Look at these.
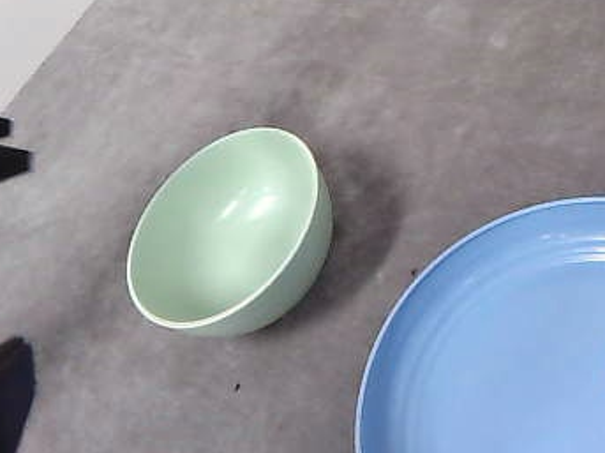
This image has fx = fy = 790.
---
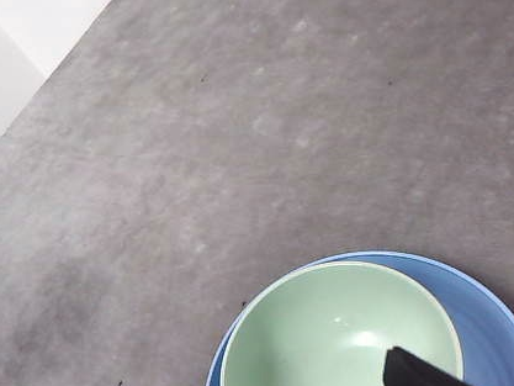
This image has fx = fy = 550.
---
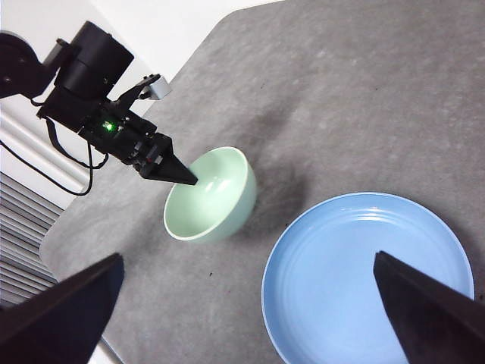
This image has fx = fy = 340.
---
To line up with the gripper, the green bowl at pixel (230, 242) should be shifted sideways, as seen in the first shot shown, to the right.
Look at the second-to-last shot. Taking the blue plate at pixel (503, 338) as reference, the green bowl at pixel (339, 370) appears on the left side in the photo.
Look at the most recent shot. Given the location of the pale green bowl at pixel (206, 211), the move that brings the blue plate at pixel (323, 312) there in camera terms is 136 millimetres left, 88 millimetres up and 146 millimetres forward.
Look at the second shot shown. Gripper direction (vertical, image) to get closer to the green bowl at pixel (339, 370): down.
